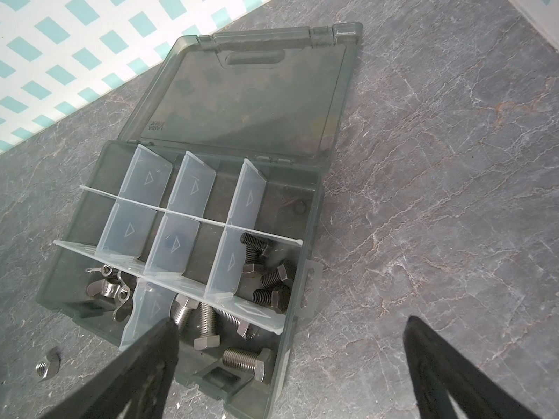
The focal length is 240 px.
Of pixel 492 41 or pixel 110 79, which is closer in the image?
pixel 492 41

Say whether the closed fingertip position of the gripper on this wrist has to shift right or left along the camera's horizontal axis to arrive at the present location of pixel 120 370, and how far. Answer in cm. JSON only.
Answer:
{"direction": "left", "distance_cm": 4.7}

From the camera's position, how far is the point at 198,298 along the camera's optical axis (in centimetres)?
20.7

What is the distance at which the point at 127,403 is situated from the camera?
0.070 meters

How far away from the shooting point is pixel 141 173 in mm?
291

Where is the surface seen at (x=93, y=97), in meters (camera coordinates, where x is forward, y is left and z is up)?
(0.484, 0.374, 0.212)

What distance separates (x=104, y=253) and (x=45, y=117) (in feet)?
1.414

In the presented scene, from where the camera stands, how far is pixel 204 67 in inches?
14.44

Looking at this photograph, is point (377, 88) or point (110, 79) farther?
point (110, 79)

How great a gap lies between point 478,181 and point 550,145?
0.067m

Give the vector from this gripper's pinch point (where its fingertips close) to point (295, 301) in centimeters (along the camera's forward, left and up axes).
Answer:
(9.5, -0.9, -2.2)

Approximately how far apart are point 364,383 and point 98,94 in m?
0.627

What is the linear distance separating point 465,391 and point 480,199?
20.5cm

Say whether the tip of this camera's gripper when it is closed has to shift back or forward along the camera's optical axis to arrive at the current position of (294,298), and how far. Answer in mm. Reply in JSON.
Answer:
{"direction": "forward", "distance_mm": 97}

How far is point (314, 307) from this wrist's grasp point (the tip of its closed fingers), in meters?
0.144

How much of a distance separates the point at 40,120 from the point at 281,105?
0.537m

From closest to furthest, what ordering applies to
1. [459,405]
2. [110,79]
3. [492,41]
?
[459,405]
[492,41]
[110,79]

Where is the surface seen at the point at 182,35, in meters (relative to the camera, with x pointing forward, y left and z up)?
(0.387, 0.159, 0.270)

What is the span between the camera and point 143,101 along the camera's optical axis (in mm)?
356

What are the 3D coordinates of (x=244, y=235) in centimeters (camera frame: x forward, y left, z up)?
(23.9, 3.5, -2.4)

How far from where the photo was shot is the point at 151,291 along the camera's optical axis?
0.799ft

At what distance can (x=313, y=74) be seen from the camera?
0.975 ft

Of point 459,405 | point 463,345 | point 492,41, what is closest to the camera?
point 459,405

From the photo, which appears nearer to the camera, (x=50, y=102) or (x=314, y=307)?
(x=314, y=307)

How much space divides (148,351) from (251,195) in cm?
17.9

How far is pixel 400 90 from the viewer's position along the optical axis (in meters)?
0.256

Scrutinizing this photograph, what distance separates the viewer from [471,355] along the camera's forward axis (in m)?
0.183
